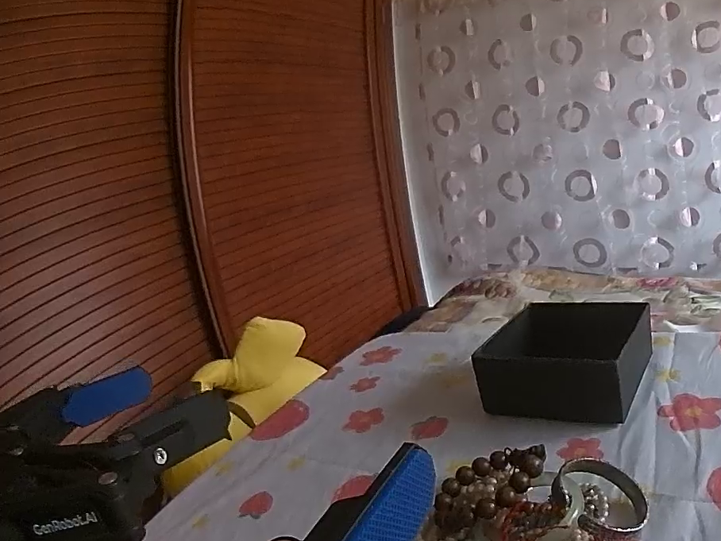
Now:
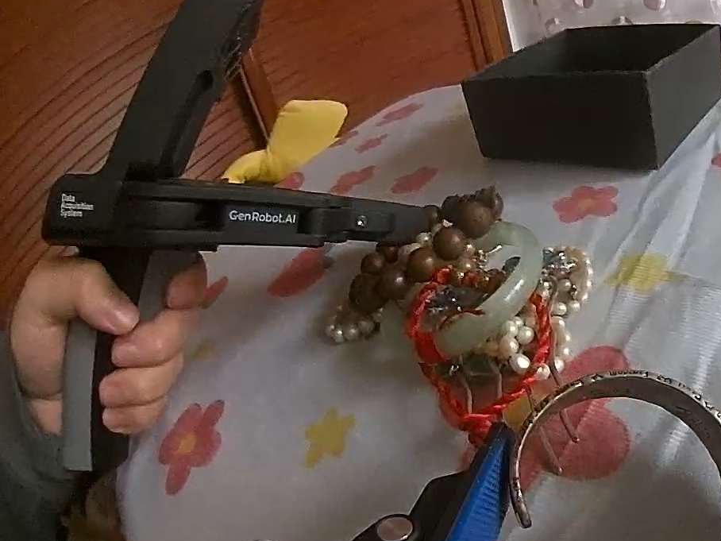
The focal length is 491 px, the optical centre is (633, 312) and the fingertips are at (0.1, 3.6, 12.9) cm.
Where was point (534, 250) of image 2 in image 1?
[575, 487]
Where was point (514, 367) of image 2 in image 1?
out of view
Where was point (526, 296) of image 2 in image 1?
[579, 516]
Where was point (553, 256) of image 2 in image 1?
[587, 491]
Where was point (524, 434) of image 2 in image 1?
out of view
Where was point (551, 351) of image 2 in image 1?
out of view
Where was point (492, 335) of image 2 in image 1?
out of view
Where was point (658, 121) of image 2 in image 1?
[623, 393]
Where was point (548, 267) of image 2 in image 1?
[586, 498]
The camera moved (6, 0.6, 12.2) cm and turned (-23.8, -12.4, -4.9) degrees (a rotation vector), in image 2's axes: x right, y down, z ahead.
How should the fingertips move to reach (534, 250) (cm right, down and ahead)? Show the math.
Same point in image 1: (575, 487)
Lens distortion: small
Corrected for the turn = (575, 487) rotated by (23.8, 12.4, 4.9) degrees = (678, 275)
Disparity in x = 678 − 534 = 144 px
Pixels from centre = 678 − 633 = 45 px
Depth = (focal length × move right − pixels from centre × move ahead) ÷ disparity = (491 × 6 − 45 × 12.2) ÷ 144 = (2946 − 549) ÷ 144 = 2397 ÷ 144 = 16.6 cm
Right of the camera = (x − centre x) × depth ÷ focal length = (534 − 633) × 16.6 ÷ 491 = -3.3 cm
Down from the camera = (y − centre y) × depth ÷ focal length = (250 − 312) × 16.6 ÷ 491 = -2.1 cm
From the fingertips = (right, down, depth) − fingertips = (-3.3, -2.1, 16.6) − (0.1, 3.6, 12.9) = (-3.4, -5.7, 3.7) cm
Between the fingers? no
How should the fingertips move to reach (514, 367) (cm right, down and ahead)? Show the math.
Same point in image 1: out of view, so can't triangulate
Depth ≈ 14.8 cm
Right of the camera = (x − centre x) × depth ÷ focal length = (514 − 633) × 14.8 ÷ 491 = -3.6 cm
Down from the camera = (y − centre y) × depth ÷ focal length = (367 − 312) × 14.8 ÷ 491 = 1.7 cm
From the fingertips = (right, down, depth) − fingertips = (-3.6, 1.7, 14.8) − (0.1, 3.6, 12.9) = (-3.7, -1.9, 1.9) cm
Between the fingers? no
